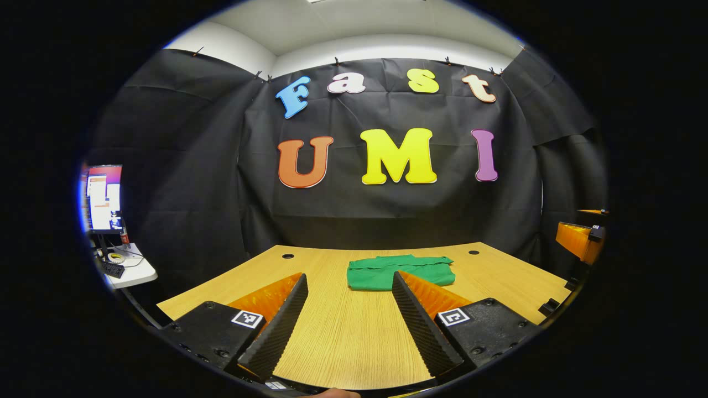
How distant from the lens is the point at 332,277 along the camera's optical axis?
0.521 metres

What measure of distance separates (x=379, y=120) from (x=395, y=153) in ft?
0.686

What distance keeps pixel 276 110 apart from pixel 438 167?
3.180ft

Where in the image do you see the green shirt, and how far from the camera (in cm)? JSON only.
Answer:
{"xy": [375, 276], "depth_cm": 52.1}

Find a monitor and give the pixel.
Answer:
[102,198]

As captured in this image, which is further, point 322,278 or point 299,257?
point 299,257

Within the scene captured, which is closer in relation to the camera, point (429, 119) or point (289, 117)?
point (429, 119)

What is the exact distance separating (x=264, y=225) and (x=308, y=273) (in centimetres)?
45.3

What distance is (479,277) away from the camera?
41.6 centimetres

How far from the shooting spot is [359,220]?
76.0 cm

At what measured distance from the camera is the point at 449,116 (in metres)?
0.694

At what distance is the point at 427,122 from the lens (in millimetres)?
719

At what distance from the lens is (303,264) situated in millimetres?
622

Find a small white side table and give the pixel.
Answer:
[130, 272]

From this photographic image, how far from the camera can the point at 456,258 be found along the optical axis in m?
0.588

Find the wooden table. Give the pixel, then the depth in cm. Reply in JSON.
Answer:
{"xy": [343, 337], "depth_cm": 25.1}

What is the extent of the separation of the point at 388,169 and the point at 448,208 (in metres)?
0.335

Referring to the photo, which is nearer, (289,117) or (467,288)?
(467,288)

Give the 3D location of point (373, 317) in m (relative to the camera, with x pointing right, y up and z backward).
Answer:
(0.047, -0.288, -0.320)

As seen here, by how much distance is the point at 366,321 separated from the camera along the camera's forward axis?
0.992ft

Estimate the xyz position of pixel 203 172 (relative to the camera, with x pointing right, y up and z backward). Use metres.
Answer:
(-0.720, 0.176, -0.618)
